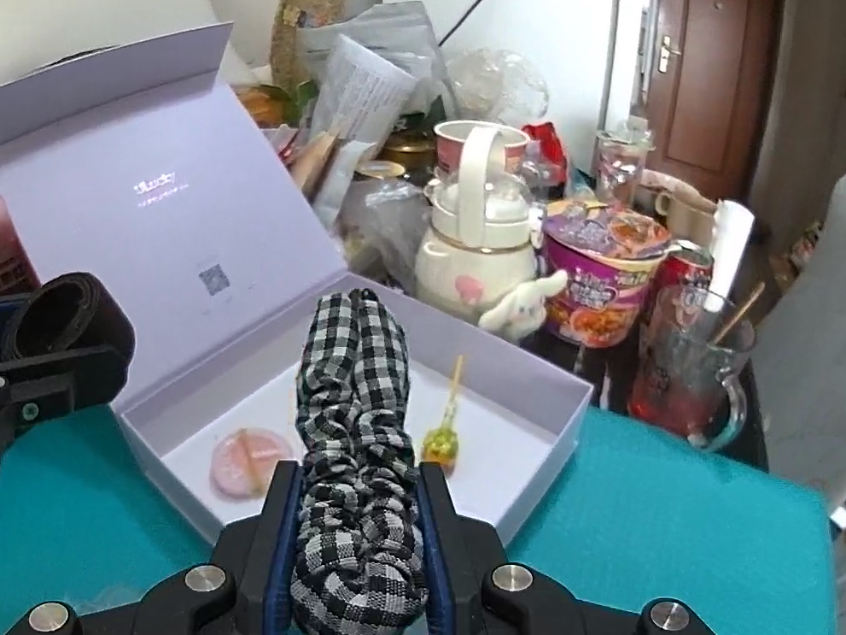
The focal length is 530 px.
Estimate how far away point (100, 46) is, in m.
0.49
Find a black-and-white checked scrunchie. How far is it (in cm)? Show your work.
Position in the image: (356, 439)
Endpoints: (304, 471), (416, 471)
Apparent size = 416 - 304 = 112 px
True size ≈ 2.5 cm
Distance from the camera = focal length · true size / apparent size = 530 · 2.5 / 112 = 11.8 cm
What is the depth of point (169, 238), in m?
0.36
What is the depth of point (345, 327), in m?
0.14
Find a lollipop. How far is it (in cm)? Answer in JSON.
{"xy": [442, 435], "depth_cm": 33.3}
